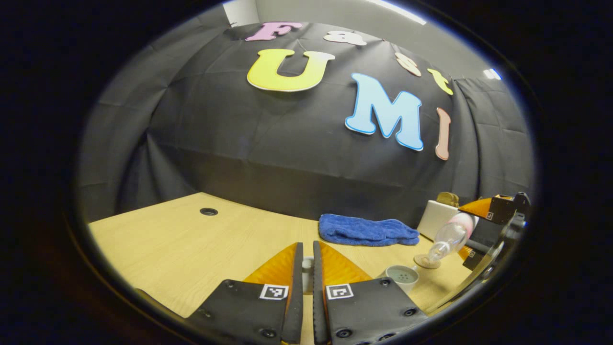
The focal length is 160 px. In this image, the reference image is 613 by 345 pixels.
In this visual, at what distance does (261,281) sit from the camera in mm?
62

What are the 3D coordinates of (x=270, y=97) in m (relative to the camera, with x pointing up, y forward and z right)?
(0.339, 0.491, -0.133)

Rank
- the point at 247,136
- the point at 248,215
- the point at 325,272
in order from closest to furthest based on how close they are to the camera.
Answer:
the point at 325,272 < the point at 248,215 < the point at 247,136

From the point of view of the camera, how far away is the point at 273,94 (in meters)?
0.49

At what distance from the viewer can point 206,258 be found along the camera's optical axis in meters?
0.19

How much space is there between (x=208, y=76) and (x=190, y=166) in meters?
0.48

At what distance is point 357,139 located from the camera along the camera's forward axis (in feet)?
1.73

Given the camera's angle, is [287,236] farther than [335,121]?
No

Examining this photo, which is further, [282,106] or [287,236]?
[282,106]

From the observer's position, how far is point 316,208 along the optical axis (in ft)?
1.80

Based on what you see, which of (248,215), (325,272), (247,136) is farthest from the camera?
(247,136)

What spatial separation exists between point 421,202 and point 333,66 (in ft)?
2.66

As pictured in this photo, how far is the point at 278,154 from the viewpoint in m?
0.52

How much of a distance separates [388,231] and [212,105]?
0.85 m

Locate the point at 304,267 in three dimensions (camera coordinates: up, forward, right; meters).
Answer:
(-0.066, 0.082, -0.001)

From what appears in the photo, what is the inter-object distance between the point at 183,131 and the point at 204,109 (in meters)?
0.14

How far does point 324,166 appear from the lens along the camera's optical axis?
20.87 inches

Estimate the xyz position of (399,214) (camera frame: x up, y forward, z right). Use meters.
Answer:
(-0.189, 0.559, 0.407)

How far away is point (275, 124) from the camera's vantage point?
50.6cm

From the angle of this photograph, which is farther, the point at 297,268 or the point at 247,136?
the point at 247,136

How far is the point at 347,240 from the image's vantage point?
38.9 cm

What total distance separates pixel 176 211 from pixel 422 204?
3.107ft

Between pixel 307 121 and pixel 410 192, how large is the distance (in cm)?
53.7
